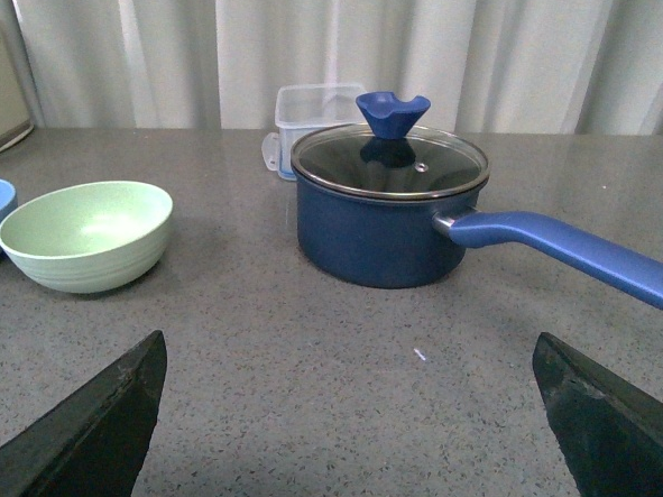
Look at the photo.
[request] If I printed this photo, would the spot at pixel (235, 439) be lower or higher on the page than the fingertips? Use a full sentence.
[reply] The spot at pixel (235, 439) is lower in the photo.
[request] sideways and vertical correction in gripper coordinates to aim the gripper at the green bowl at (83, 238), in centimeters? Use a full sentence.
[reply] It's 21.2 cm left and 13.1 cm down in the gripper's frame.
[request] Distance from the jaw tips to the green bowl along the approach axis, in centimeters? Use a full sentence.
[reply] In the pointing direction, the distance still to close between the jaws and the green bowl is 28.0 cm.
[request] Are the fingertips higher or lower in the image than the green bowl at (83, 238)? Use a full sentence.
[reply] The fingertips are lower in the image.
